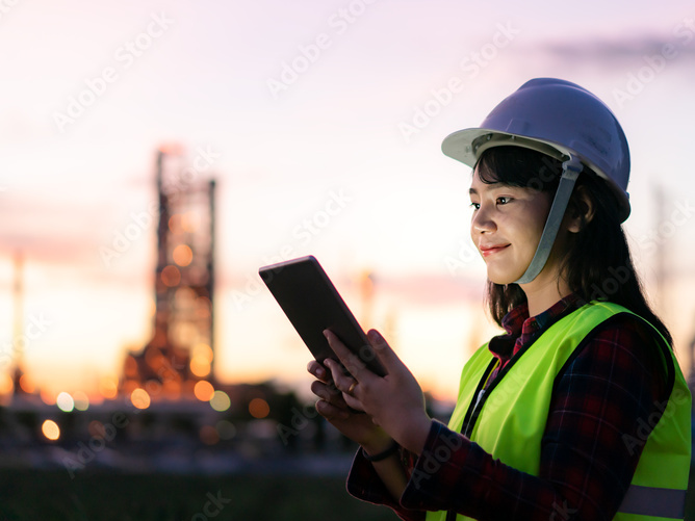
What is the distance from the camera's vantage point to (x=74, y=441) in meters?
51.6

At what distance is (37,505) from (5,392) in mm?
60153

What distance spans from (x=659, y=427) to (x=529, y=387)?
26 cm

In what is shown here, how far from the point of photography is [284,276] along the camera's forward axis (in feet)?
6.39

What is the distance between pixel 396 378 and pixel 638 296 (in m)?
0.62

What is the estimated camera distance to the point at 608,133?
83.6 inches

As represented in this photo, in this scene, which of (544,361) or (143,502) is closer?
(544,361)

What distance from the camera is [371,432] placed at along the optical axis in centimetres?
224

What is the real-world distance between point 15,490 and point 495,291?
941 centimetres

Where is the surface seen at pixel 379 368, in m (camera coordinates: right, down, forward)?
(0.06, 0.20, 1.83)

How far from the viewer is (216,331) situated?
67738 millimetres

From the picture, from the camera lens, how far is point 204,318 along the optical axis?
222 ft

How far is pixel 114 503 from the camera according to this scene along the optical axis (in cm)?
806

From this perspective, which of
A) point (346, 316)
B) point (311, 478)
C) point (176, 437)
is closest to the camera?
point (346, 316)

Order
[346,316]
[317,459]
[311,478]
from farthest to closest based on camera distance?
[317,459]
[311,478]
[346,316]

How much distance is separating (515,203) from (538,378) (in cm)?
40

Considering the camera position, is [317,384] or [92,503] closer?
[317,384]

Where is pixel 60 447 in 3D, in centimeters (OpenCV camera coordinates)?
(-1312, 858, 4575)

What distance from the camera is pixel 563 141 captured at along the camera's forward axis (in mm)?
2029

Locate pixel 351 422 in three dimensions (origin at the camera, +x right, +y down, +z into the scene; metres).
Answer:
(0.01, 0.36, 2.21)

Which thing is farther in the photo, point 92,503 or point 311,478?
point 311,478

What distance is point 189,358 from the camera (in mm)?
67208

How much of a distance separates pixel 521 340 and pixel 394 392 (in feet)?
1.38
